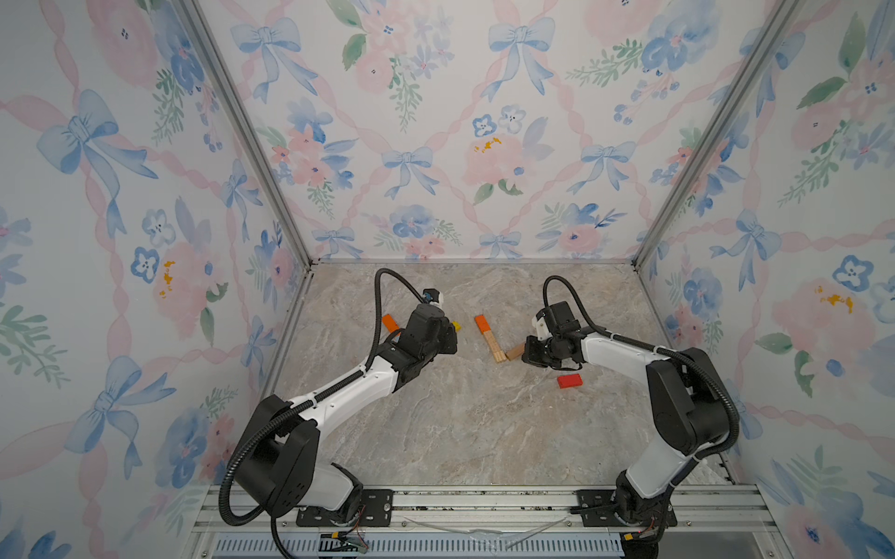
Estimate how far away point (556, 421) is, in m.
0.884
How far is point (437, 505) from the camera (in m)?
0.772
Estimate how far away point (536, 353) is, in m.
0.864
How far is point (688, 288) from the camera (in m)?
1.022
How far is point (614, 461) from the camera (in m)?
0.824
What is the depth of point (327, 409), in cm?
47.6
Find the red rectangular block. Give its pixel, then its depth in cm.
(570, 380), 94.9 cm
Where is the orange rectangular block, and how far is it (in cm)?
(484, 325), 105.9 cm
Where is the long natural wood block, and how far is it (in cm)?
(496, 349), 100.3 cm
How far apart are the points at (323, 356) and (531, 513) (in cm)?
66.5
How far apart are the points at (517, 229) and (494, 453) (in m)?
0.701
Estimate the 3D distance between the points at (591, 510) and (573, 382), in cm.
30.1
